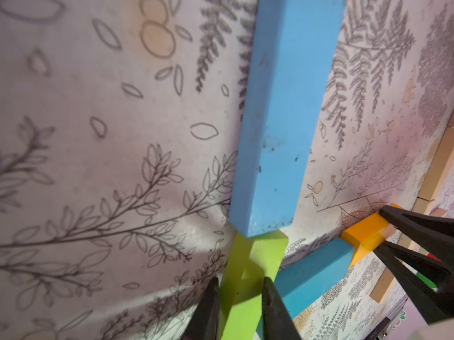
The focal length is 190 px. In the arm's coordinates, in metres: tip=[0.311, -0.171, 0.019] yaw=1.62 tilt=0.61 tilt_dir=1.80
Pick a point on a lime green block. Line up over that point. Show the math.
Lime green block: pixel (254, 255)
Where the gripper would land: (243, 284)
Error right in the image ≈ 0.001 m
Error up in the image ≈ 0.022 m
Image right, in the arm's axes = (cos(yaw), sin(yaw)) = (cos(1.62), sin(1.62)) = (-0.049, 0.999)
Image up, in the arm's axes = (-sin(yaw), cos(yaw)) = (-0.999, -0.049)
Move = error right * image right + error up * image up = 0.001 * (-0.049, 0.999) + 0.022 * (-0.999, -0.049) = (-0.022, 0.000) m
Target = tip + move = (0.311, -0.171) + (-0.022, 0.000) = (0.289, -0.171) m
Distance to move = sqrt((-0.022)^2 + 0.000^2) = 0.022 m
Lined up before moving (within 0.02 m)? 0.022 >= 0.02, so no
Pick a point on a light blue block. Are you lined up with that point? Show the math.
Light blue block: pixel (284, 118)
Where the gripper would land: (243, 284)
Error right in the image ≈ 0.012 m
Error up in the image ≈ 0.076 m
Image right, in the arm's axes = (cos(yaw), sin(yaw)) = (cos(1.62), sin(1.62)) = (-0.049, 0.999)
Image up, in the arm's axes = (-sin(yaw), cos(yaw)) = (-0.999, -0.049)
Move = error right * image right + error up * image up = 0.012 * (-0.049, 0.999) + 0.076 * (-0.999, -0.049) = (-0.077, 0.008) m
Target = tip + move = (0.311, -0.171) + (-0.077, 0.008) = (0.234, -0.163) m
Distance to move = sqrt((-0.077)^2 + 0.008^2) = 0.077 m
Lined up (within 0.02 m)? 0.077 >= 0.02, so no
